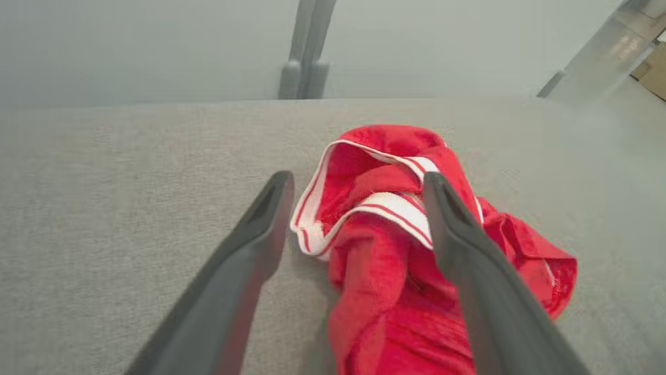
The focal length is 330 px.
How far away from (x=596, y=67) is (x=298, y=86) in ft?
7.997

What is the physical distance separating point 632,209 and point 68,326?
0.630 metres

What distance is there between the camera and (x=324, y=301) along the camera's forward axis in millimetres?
243

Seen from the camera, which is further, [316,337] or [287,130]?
[287,130]

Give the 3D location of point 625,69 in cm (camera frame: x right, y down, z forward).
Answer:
(220.9, -88.6, 224.5)

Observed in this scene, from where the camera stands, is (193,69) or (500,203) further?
(193,69)

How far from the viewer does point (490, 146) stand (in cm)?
42.8

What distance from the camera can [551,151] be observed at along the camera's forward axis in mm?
470

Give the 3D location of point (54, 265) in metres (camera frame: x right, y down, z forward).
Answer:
(-0.179, 0.050, 0.214)

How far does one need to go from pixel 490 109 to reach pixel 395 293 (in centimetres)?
43.0

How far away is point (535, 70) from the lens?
1009mm

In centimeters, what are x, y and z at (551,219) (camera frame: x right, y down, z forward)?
(25.3, 3.8, 36.7)

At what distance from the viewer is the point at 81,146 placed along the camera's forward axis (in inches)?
10.90

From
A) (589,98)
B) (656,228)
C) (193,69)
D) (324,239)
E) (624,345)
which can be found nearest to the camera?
(324,239)

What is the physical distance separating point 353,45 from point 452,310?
0.608m

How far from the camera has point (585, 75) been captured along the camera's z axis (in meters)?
1.955

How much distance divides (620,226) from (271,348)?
45.5cm

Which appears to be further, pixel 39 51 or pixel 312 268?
pixel 39 51

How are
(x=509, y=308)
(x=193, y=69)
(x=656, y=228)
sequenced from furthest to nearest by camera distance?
(x=193, y=69) > (x=656, y=228) > (x=509, y=308)

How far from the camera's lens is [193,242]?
24.5cm

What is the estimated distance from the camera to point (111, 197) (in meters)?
0.253

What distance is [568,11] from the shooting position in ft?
2.722

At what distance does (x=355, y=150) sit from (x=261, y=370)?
0.163 metres
